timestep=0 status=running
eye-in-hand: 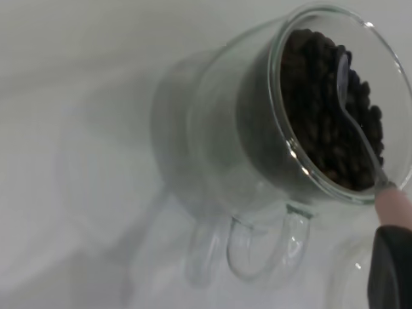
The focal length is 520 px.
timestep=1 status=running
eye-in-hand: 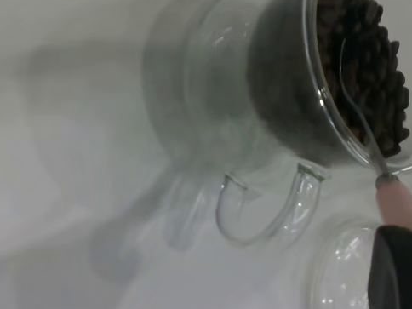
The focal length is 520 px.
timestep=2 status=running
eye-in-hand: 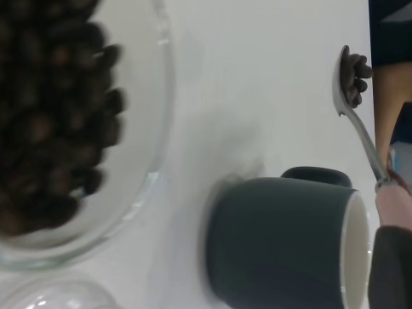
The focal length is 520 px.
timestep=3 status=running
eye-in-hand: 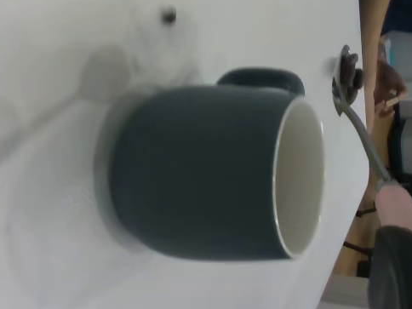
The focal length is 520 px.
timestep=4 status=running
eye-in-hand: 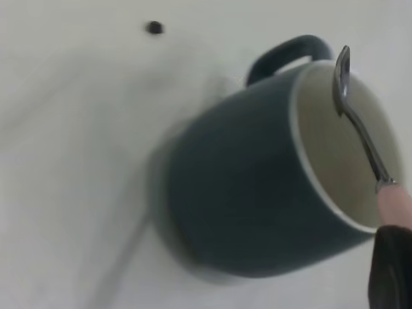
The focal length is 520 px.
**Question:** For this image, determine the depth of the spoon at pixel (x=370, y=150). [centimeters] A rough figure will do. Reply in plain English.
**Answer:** From the lens, the spoon at pixel (x=370, y=150) is about 24 cm away.

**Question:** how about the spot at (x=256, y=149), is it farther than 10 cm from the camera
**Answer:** Yes

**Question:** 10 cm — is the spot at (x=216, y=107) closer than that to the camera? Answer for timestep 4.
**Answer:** No

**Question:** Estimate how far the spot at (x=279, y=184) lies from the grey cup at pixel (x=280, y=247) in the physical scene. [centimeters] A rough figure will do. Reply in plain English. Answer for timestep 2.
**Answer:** The Euclidean distance from the grey cup at pixel (x=280, y=247) to the spot at (x=279, y=184) measures 5 cm.

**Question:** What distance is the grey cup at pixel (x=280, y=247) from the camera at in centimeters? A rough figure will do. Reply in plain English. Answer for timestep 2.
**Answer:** The scene depth at the grey cup at pixel (x=280, y=247) is 31 cm.

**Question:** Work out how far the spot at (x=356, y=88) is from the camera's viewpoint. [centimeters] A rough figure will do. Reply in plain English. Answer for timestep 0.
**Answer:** The spot at (x=356, y=88) sits 24 cm from the camera.

